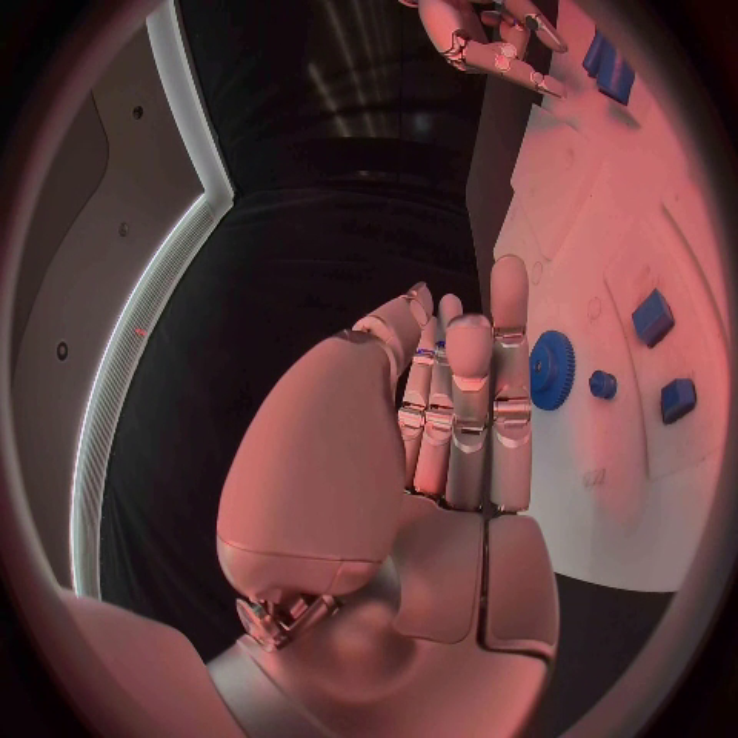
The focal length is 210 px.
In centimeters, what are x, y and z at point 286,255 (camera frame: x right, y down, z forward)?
(-42.4, -45.2, 93.7)

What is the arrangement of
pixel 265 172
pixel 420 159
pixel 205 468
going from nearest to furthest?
1. pixel 205 468
2. pixel 420 159
3. pixel 265 172

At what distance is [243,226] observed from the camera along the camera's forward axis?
110.6cm

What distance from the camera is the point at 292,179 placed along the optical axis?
1.213 meters

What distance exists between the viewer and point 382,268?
84.8cm

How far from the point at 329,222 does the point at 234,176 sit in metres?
1.107

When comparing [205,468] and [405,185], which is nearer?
[205,468]

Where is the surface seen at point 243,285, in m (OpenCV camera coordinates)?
(-0.643, -0.337, 0.904)

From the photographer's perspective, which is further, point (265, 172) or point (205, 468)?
point (265, 172)

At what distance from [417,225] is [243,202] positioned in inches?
52.66

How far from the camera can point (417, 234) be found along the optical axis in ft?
2.985

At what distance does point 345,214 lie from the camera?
3.295 feet

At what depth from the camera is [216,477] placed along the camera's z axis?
610 mm

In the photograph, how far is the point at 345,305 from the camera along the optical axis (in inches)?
31.45

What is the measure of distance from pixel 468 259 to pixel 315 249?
0.715 meters

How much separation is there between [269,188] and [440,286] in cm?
143.6

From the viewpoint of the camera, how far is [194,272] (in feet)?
3.317

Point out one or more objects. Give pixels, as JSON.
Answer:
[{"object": "small round peg", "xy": [603, 386]}, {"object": "board", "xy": [615, 509]}]
